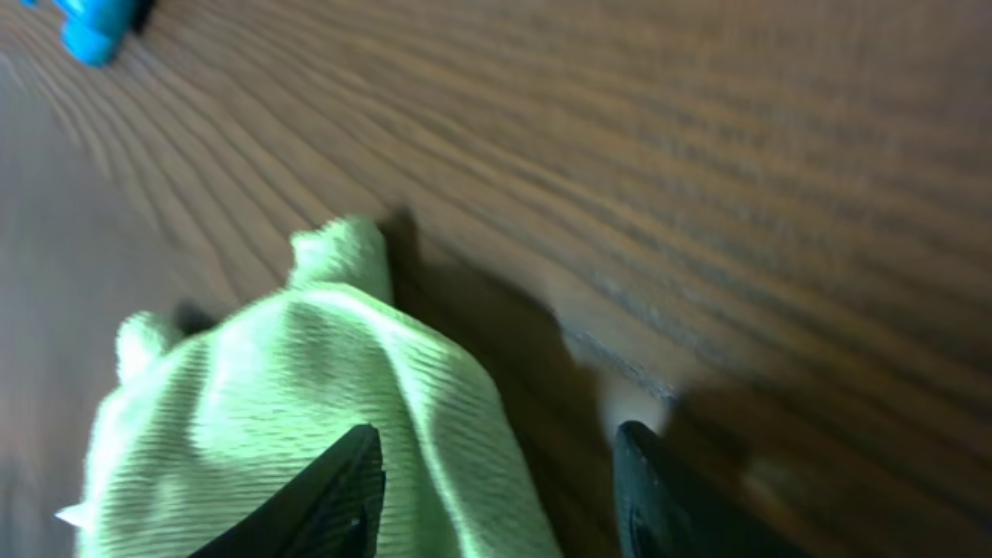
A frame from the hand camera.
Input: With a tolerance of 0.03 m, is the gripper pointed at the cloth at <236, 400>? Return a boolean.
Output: False
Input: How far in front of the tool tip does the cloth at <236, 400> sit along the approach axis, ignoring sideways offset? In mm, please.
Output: 31 mm.
